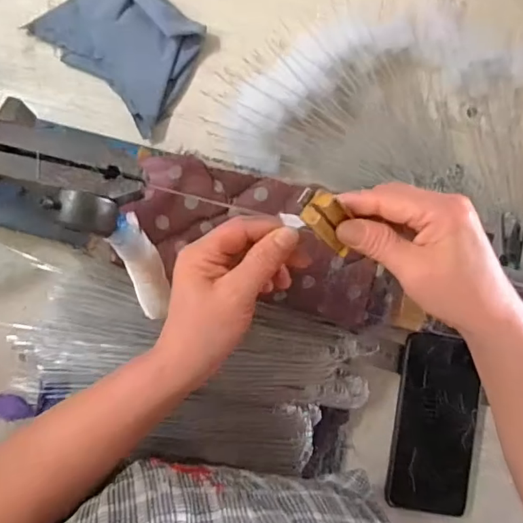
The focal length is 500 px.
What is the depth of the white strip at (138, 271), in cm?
36.8
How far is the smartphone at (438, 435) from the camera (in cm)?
46.3
